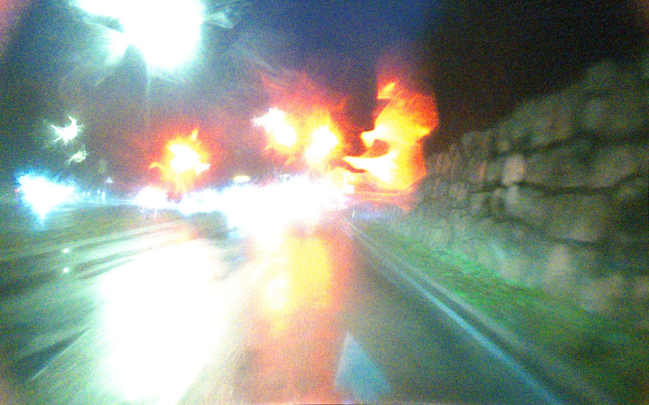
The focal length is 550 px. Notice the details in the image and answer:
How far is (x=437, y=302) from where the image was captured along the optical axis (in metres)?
8.25

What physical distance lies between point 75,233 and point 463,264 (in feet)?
40.8

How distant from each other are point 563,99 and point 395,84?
25.0 meters

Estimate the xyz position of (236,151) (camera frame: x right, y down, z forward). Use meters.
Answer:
(-9.45, -4.69, 55.52)

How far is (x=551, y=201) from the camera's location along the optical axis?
7.91m

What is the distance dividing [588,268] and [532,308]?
810 millimetres

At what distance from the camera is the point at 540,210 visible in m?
8.26

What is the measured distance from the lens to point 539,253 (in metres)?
8.37

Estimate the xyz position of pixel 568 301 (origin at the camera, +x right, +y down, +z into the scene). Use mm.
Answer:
(2959, 1211, 6779)

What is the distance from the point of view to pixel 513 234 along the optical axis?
9116 millimetres

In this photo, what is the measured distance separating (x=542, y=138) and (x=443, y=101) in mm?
20751

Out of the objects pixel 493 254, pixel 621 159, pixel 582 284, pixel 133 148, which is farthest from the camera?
pixel 133 148

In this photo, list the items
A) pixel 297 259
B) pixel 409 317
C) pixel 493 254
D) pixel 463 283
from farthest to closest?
pixel 297 259, pixel 493 254, pixel 463 283, pixel 409 317

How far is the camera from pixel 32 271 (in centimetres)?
1027

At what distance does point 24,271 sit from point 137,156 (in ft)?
185

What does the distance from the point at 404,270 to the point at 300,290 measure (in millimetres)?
3988

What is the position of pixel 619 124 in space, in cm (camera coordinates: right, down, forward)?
(338, -84, 637)

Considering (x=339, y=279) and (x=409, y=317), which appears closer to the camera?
(x=409, y=317)

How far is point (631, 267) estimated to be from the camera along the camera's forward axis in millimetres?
5868

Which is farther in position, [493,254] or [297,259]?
[297,259]

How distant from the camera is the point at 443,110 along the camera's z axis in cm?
2859

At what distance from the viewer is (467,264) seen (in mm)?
10793

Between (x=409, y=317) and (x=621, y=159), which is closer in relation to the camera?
(x=621, y=159)
